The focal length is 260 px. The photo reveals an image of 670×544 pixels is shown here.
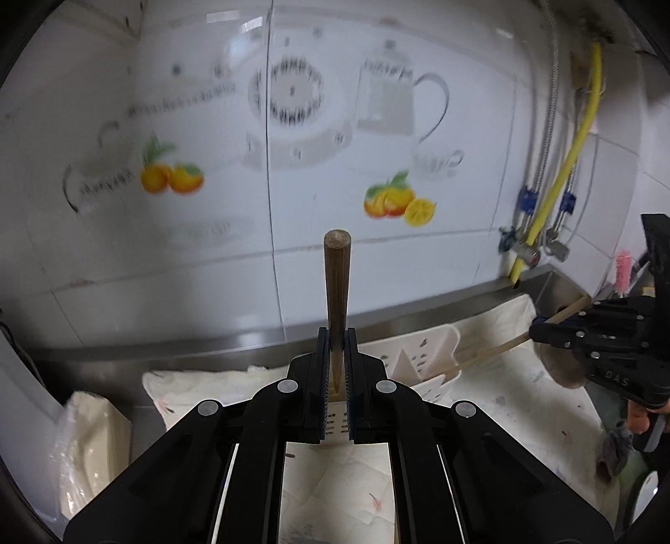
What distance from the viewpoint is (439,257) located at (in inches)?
13.89

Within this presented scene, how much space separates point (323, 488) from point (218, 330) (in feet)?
0.804

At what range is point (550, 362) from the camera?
1.169 ft

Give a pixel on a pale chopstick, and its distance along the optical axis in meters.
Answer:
[494, 351], 0.228 meters

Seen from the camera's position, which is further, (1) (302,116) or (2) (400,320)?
(2) (400,320)

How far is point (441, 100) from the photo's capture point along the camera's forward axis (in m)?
0.226

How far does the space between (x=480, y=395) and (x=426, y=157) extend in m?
0.375

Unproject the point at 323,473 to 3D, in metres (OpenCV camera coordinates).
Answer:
(-0.018, 0.259, 0.252)

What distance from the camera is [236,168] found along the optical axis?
20.9 centimetres

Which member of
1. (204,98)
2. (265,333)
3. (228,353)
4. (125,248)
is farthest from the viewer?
(265,333)

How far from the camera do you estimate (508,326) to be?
17.85 inches

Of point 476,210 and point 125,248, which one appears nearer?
point 125,248

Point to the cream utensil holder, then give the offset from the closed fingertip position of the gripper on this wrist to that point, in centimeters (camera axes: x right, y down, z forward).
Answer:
(423, 360), offset (11.4, 8.4, 18.4)

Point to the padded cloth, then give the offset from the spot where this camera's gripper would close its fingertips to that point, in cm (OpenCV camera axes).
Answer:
[544,389], offset (39.4, 19.2, 20.0)

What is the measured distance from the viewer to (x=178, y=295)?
25.6cm

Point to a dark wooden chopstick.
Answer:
[336, 284]

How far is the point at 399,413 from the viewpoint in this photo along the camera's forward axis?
6.1 centimetres

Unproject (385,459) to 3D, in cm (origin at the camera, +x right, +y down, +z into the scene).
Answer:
(6.4, 25.2, 27.1)

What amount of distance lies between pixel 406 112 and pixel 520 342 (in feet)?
0.871

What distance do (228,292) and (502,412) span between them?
44.8 cm

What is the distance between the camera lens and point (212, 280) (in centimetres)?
26.2
